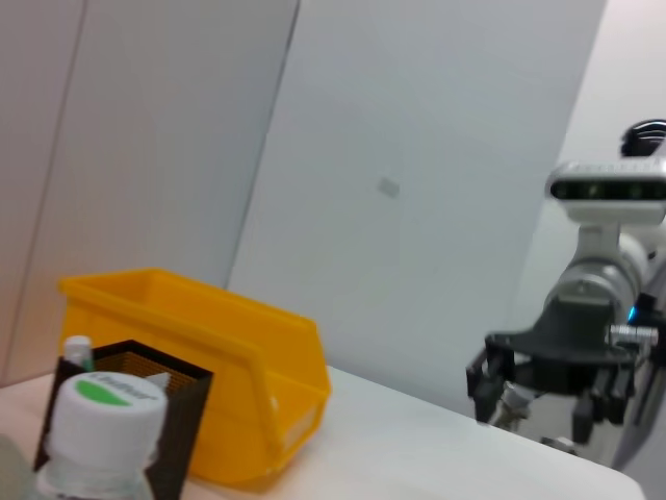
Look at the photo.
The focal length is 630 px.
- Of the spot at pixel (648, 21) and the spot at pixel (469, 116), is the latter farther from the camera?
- No.
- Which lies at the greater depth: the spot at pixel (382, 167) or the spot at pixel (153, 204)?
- The spot at pixel (382, 167).
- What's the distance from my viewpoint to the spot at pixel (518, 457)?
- 0.731 m.
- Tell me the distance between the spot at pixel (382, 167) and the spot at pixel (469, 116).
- 0.134 m.
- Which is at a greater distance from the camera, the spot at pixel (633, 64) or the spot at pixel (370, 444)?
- The spot at pixel (633, 64).
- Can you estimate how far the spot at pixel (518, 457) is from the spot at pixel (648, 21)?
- 2.165 m.
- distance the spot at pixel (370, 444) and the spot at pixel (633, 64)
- 2.209 m.
